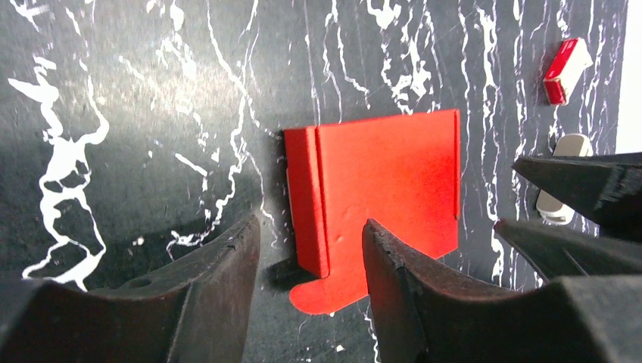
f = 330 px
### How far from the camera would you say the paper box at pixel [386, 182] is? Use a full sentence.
Measured from the camera, the paper box at pixel [386, 182] is 19.4 cm away.

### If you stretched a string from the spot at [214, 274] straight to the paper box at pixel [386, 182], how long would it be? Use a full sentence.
In the real scene, the spot at [214, 274] and the paper box at pixel [386, 182] are separated by 13.2 cm, point to point.

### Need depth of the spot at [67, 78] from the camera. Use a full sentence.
The camera is separated from the spot at [67, 78] by 12.5 cm.

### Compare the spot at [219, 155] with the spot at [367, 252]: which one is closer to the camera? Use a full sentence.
Checking the spot at [219, 155] against the spot at [367, 252], the one with less depth is the spot at [367, 252].

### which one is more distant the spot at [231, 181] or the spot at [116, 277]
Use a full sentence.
Seen from the camera, of the spot at [231, 181] and the spot at [116, 277] the further one is the spot at [231, 181].

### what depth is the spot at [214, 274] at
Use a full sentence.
The photo places the spot at [214, 274] at a depth of 8.4 cm.

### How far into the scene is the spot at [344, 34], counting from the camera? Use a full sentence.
The camera is separated from the spot at [344, 34] by 19.8 cm.

